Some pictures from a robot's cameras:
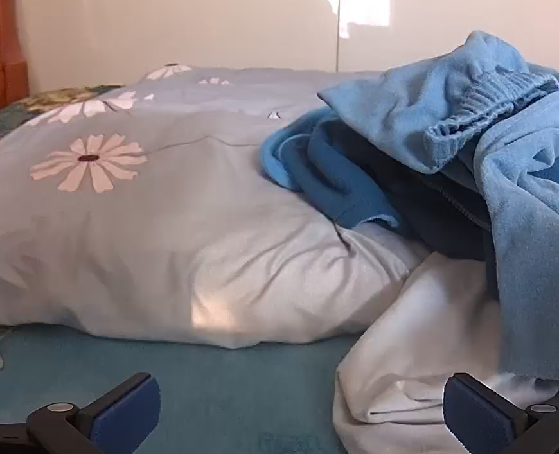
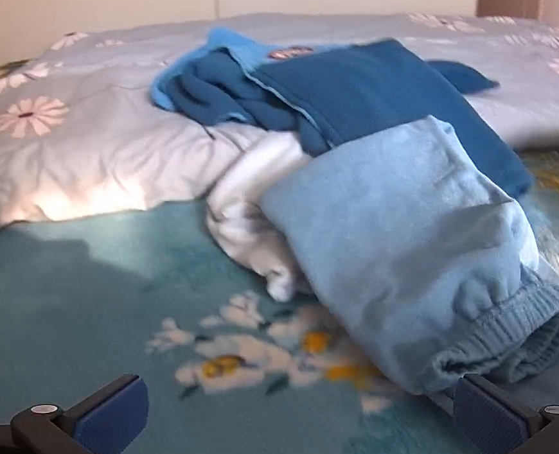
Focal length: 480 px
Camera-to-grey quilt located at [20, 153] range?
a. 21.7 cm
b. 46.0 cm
b

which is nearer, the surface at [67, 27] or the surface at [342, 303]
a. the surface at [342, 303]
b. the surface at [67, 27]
a

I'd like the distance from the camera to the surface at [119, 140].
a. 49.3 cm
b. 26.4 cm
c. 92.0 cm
a

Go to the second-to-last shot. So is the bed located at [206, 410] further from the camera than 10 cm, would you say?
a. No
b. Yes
b

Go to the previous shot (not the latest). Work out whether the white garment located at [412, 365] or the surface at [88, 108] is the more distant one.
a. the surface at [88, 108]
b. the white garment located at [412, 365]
a

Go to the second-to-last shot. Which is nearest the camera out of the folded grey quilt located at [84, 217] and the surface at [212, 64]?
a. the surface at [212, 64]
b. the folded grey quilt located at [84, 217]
b

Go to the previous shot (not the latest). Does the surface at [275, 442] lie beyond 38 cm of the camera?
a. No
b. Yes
a

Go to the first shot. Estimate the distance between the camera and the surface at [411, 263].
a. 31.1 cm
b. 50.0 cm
a

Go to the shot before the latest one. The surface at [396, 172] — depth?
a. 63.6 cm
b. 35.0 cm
b

